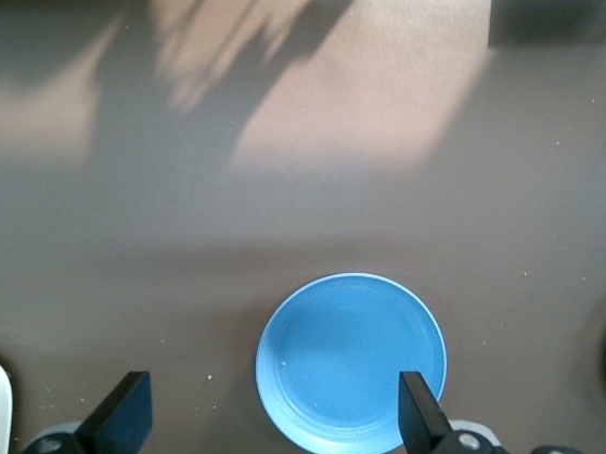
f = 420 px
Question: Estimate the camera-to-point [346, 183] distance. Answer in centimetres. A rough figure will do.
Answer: The depth is 45 cm.

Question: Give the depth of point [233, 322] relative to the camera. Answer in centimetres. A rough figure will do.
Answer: 45 cm.

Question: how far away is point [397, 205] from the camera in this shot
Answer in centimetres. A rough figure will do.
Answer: I'd estimate 45 cm.

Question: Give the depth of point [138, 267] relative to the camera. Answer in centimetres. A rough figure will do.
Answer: About 44 cm from the camera.

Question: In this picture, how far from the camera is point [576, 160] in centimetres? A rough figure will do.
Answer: About 47 cm.

